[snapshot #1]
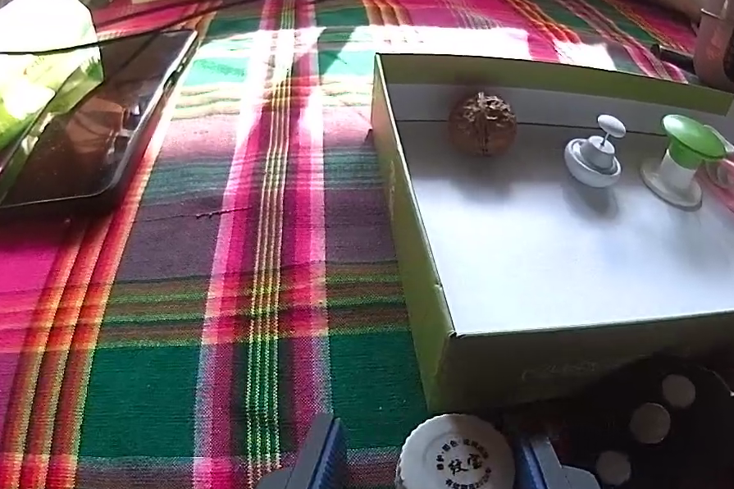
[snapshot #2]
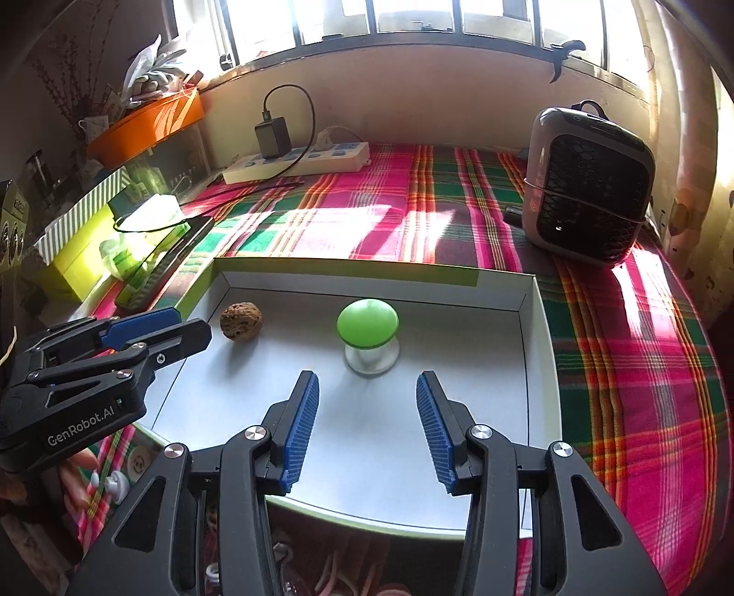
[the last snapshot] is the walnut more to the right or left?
Left
